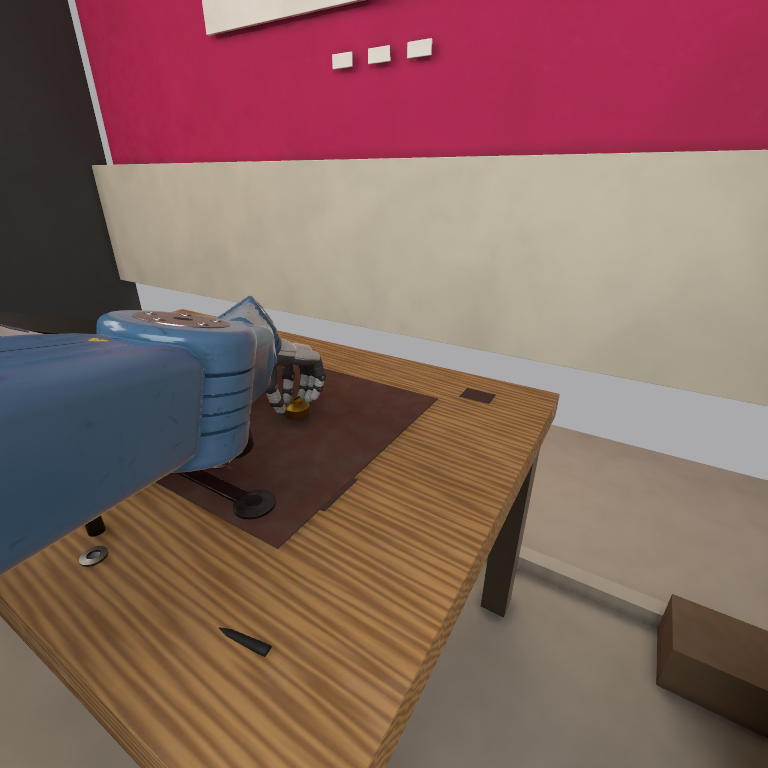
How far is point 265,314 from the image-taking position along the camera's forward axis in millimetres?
737

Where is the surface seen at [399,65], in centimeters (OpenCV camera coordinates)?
(4.8, -99.1, 132.9)

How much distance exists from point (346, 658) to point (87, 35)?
277.9 centimetres

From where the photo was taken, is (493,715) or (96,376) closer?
(96,376)

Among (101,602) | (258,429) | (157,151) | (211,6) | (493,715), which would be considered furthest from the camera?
(157,151)

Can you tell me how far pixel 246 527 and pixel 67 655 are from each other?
251mm

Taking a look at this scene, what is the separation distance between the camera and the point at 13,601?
0.560 metres

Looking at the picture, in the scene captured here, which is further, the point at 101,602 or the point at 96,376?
the point at 101,602

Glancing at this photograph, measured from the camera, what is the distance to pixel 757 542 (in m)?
1.694

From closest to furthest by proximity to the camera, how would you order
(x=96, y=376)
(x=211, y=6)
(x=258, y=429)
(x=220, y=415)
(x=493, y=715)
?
(x=96, y=376) → (x=220, y=415) → (x=258, y=429) → (x=493, y=715) → (x=211, y=6)

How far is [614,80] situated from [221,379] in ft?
4.237

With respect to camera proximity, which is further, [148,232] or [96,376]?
[148,232]

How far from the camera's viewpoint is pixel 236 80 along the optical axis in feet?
5.425

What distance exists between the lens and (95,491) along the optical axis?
215 millimetres

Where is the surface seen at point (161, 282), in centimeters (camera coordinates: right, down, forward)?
(-114.4, -52.2, 219.6)

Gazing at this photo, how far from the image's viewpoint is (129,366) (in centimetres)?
22.9

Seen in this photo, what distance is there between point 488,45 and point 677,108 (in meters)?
0.526

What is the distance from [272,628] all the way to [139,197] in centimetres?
218.4

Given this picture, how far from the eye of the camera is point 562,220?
1.155 m

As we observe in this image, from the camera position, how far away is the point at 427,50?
4.104 feet

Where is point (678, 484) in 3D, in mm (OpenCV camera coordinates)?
(1393, 475, 2019)

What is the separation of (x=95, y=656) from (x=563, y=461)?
210.0 centimetres

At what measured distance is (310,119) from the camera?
1552 millimetres
